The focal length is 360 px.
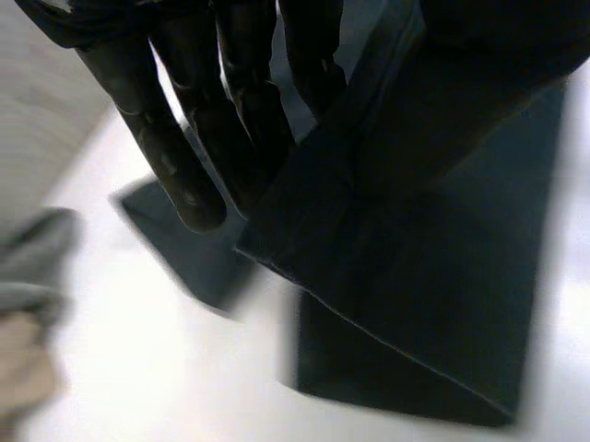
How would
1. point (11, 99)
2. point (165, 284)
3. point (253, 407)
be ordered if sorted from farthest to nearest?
point (11, 99) → point (165, 284) → point (253, 407)

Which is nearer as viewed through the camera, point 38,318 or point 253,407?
point 253,407

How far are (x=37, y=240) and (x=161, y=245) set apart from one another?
0.29 meters

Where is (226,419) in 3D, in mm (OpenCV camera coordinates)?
(-48, 136, 250)

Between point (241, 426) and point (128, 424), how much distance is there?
0.11m

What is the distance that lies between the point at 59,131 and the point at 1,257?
25.4 centimetres

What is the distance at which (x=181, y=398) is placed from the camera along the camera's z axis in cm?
27.5

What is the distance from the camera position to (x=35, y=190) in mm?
640

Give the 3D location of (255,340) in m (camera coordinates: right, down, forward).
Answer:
(-0.029, 0.085, 0.266)

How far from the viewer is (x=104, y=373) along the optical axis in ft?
1.08

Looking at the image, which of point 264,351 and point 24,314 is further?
point 24,314

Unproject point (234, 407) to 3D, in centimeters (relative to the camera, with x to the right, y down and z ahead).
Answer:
(-4.3, 12.8, 25.2)

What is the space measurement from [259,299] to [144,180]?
0.26 meters

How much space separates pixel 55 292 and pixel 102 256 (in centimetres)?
6.1

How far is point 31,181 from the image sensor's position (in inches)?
24.94

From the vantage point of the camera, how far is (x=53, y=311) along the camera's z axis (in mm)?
400

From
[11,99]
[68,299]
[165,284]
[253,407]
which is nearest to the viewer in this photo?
[253,407]

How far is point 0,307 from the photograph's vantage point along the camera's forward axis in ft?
1.20

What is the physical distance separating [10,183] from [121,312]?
1.414 feet

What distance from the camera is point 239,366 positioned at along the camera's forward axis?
0.862 feet

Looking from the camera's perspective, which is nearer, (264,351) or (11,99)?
(264,351)

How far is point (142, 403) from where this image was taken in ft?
0.95

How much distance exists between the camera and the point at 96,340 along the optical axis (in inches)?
14.15
